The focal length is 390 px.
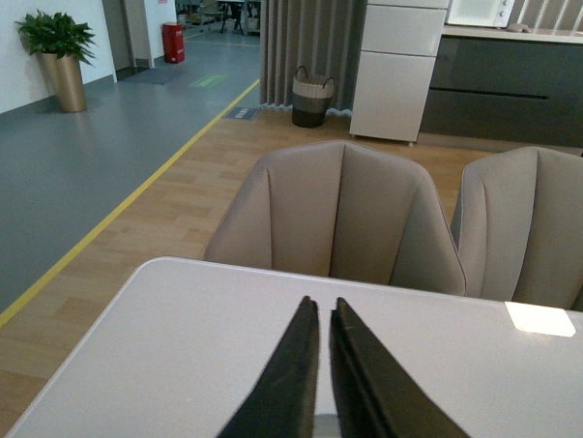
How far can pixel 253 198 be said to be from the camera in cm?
74.5

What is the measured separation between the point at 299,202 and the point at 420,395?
2.325 feet

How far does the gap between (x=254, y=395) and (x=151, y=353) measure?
1.741 ft

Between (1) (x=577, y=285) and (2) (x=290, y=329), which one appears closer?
(2) (x=290, y=329)

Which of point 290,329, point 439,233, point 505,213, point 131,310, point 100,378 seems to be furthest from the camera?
point 505,213

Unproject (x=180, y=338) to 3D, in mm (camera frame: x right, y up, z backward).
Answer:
(-163, -176, -558)

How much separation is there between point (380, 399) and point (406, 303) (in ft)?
2.005

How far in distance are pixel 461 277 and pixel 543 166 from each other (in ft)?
1.122

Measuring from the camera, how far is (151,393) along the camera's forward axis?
48.1 centimetres

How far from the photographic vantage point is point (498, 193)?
774 mm

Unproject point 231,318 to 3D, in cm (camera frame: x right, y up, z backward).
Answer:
(-9.3, -15.5, -59.7)

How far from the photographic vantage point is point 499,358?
554 mm

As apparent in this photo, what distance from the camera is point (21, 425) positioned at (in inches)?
17.31

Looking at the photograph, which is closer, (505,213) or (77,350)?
(77,350)

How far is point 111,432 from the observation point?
17.16 inches

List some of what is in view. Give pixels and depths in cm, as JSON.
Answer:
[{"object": "white card", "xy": [539, 320], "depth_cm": 62.1}]

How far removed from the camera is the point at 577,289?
84.0 cm

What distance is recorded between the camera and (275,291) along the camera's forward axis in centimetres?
65.1
